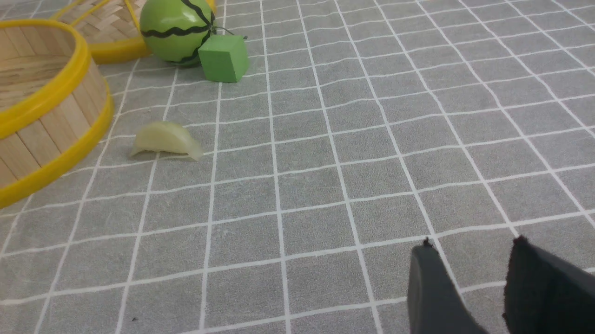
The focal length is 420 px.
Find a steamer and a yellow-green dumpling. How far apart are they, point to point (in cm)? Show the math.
Steamer: pixel (51, 121), depth ≈ 34.0 cm
Yellow-green dumpling: pixel (167, 140), depth ≈ 35.4 cm
Offset across the image ≈ 8.8 cm
Depth offset = 35.4 − 34.0 = 1.4 cm
Distance = √(offset across the image² + depth offset²) = √(8.8² + 1.4²) = 8.9 cm
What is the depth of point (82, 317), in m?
0.260
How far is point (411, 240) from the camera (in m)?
0.278
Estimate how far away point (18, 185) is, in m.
0.337
